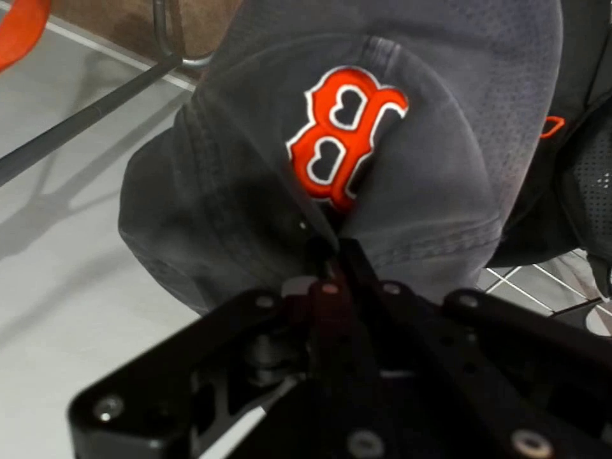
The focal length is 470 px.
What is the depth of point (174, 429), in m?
0.09
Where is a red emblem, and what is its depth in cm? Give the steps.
Location: (341, 136)
Edges: (305, 190), (372, 75)
Span in the image = sqrt((372 - 305)^2 + (190 - 75)^2) = 133 px
True span ≈ 5.0 cm
Depth = focal length * true span / span in the image = 470 * 5.0 / 133 = 17.7 cm
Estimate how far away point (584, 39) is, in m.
0.33
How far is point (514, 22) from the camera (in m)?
0.18
